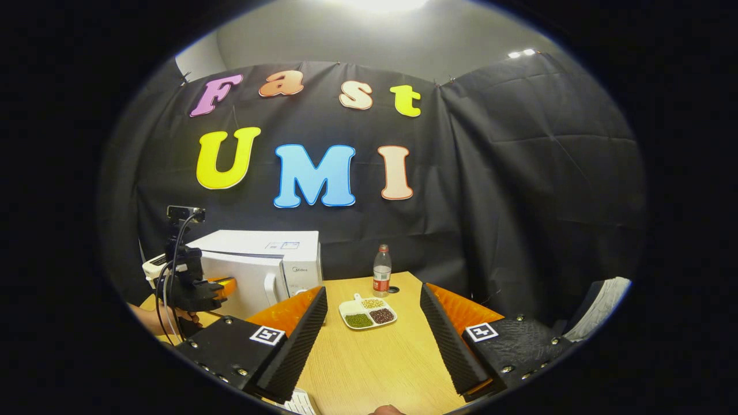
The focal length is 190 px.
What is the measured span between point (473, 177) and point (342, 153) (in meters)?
0.66

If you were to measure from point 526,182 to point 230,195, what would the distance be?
1279 millimetres

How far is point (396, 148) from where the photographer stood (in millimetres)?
861

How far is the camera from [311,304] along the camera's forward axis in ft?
0.37

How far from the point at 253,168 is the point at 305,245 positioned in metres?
0.48

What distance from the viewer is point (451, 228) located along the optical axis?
2.972ft

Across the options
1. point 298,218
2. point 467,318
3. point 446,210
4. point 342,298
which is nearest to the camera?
point 467,318

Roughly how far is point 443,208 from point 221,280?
3.152ft

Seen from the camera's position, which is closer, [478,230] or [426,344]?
[426,344]

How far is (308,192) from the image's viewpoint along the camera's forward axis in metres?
0.73

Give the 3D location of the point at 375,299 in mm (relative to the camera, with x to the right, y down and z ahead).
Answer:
(15, 337, 560)

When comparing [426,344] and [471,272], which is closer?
[426,344]

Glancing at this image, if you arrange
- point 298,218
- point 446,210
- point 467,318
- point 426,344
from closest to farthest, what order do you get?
1. point 467,318
2. point 426,344
3. point 298,218
4. point 446,210

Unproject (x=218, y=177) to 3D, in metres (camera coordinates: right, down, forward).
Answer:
(-0.662, -0.168, 0.585)

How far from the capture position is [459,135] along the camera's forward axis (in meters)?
0.89

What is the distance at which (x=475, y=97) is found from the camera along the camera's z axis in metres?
0.74

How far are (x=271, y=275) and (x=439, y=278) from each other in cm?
81.8

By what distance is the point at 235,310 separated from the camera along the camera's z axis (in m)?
0.32

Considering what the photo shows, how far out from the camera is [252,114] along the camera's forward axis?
62.6 cm

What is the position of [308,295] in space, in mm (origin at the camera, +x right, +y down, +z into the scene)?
(-49, 76, 127)

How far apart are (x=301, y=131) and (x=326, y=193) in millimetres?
349

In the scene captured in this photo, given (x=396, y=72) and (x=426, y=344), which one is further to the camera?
(x=396, y=72)

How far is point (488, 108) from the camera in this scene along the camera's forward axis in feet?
2.27
